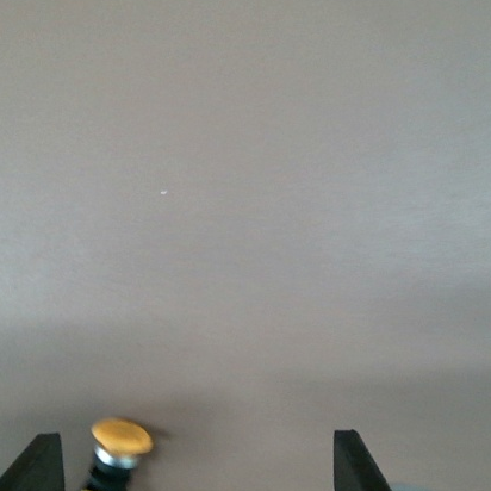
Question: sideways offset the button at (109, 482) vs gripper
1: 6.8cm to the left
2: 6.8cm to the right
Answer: 1

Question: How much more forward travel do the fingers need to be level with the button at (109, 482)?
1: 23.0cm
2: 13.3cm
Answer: 2

